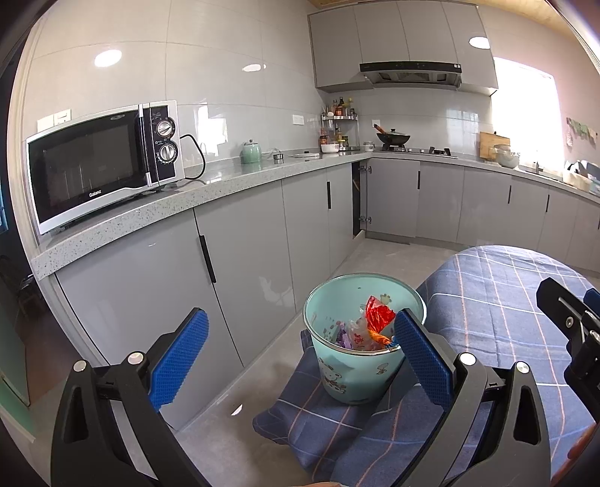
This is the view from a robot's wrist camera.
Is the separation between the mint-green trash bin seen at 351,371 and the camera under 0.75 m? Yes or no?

yes

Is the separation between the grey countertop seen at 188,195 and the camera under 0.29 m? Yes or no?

no

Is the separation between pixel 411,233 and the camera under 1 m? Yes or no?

no

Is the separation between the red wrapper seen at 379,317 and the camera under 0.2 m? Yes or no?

no

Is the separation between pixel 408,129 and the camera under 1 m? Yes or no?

no

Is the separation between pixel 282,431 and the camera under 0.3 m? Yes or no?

no

